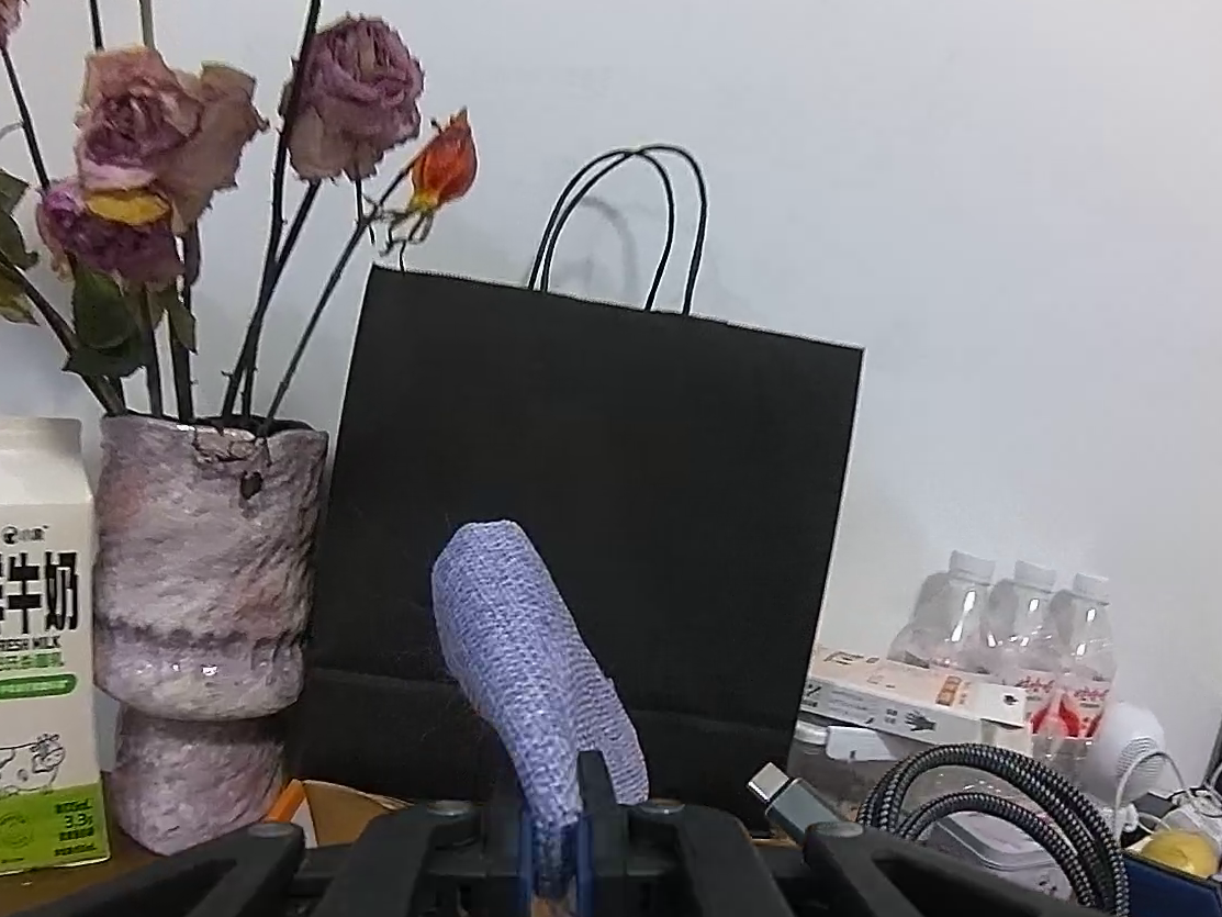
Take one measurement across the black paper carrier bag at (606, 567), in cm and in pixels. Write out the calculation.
Physical size ≈ 24.8 cm
Edges: (325, 519), (819, 604)
Size in the image = √((819 − 325)² + (604 − 519)²) = 501 px
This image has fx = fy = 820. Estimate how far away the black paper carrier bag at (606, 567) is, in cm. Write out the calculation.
Distance from the camera = focal length × physical size / size in the image = 820 × 24.8 / 501 = 40.6 cm
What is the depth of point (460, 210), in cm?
46.4
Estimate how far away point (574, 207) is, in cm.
46.9
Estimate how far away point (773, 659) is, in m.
0.404
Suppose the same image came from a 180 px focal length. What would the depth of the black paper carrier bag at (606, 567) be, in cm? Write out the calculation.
Distance from the camera = focal length × physical size / size in the image = 180 × 24.8 / 501 = 8.9 cm
